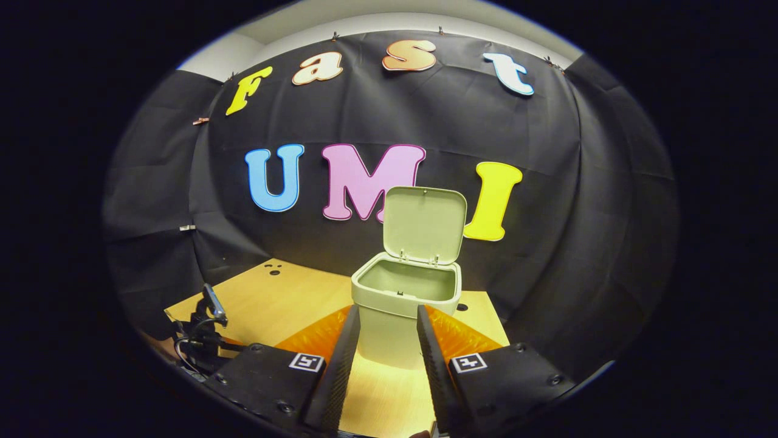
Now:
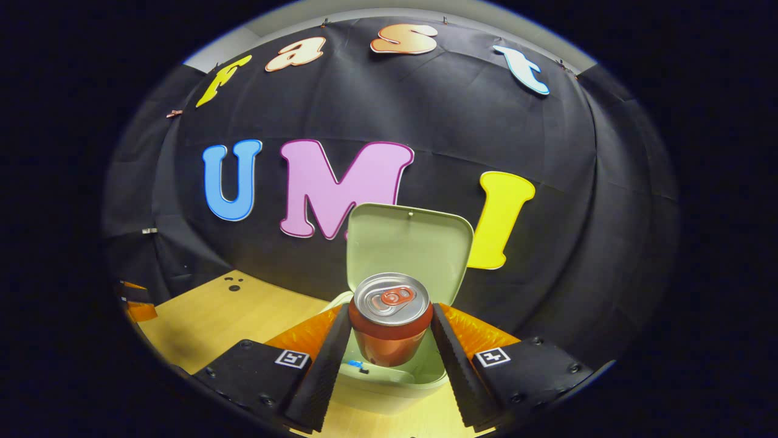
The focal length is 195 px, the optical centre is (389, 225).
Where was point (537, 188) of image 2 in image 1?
[523, 173]
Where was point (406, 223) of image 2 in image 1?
[422, 198]
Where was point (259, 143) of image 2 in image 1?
[301, 147]
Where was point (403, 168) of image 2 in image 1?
[418, 163]
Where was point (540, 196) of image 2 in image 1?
[527, 179]
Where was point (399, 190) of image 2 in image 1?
[416, 179]
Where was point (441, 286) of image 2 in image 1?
[449, 241]
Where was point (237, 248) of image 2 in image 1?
[277, 236]
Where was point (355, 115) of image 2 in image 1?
[379, 124]
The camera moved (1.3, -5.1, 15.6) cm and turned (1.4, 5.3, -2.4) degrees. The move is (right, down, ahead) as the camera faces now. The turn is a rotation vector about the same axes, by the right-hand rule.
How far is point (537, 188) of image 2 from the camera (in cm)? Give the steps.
Same point in image 1: (523, 173)
Lens distortion: too large to triangulate
Depth ≈ 40.2 cm
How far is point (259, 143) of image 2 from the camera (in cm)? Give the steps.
Same point in image 1: (301, 147)
Lens distortion: too large to triangulate
Depth ≈ 42.7 cm
